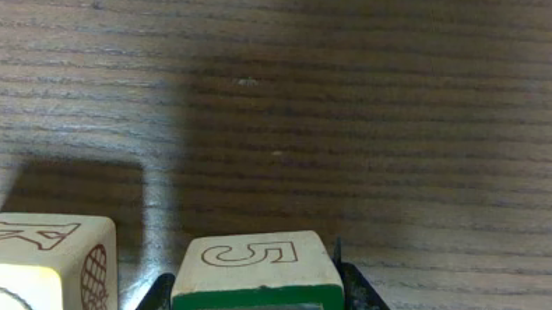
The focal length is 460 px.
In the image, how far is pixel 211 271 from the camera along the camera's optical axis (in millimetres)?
81

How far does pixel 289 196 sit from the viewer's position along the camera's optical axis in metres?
0.106

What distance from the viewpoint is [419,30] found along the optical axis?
0.101 m

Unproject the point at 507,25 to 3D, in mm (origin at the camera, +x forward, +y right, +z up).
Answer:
(102, 51, 28)

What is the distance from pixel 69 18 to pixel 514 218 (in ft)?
0.367

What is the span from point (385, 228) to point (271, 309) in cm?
4.4

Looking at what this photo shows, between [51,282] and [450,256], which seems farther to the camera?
[450,256]

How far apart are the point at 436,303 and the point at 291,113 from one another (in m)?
0.057

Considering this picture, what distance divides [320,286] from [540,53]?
0.238 ft

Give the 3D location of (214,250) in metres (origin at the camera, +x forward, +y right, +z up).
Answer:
(0.092, -0.013, -0.019)

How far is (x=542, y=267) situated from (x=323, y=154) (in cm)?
5.9

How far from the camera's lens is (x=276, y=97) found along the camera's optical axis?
10.3cm

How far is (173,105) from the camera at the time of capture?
102 mm

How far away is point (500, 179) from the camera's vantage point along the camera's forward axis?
0.107 m

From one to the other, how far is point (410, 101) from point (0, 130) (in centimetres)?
9.5

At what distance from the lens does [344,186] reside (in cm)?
10.6

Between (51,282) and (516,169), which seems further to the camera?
(516,169)

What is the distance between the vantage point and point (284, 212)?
0.351ft

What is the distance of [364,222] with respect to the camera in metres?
0.108

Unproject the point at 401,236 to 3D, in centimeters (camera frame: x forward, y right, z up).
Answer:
(10.9, 2.9, -1.9)
